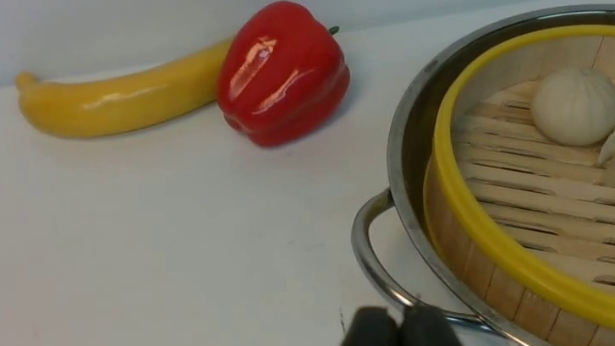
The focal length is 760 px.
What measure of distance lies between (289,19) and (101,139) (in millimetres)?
154

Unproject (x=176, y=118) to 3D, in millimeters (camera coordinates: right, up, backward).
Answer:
(-91, 38, -545)

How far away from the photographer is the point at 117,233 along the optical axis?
47.9cm

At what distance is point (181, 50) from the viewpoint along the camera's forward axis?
0.596 meters

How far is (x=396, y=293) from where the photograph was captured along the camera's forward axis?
1.116 ft

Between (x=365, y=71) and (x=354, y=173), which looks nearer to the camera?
(x=354, y=173)

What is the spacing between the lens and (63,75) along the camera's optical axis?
59.3 cm

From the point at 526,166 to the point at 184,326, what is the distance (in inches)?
8.49

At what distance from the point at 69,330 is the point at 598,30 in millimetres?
357

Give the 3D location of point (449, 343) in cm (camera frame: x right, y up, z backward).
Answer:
(1.9, -2.3, -9.9)

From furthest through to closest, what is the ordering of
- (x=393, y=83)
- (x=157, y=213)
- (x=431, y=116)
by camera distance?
(x=393, y=83) > (x=157, y=213) > (x=431, y=116)

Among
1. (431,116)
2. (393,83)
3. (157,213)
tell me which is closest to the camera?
(431,116)

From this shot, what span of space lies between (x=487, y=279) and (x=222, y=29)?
12.38 inches

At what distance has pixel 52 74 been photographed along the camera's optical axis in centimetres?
59.0

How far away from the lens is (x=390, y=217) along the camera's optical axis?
18.49 inches

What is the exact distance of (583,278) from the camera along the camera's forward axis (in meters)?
0.386

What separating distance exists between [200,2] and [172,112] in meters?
0.091

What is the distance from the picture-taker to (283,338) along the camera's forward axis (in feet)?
1.377

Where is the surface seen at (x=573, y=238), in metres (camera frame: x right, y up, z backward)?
(0.145, -0.036, -0.406)

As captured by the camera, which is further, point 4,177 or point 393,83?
point 393,83

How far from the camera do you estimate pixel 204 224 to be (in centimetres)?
47.9

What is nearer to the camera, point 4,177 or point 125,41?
point 4,177

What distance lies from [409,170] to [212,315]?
13.6 cm
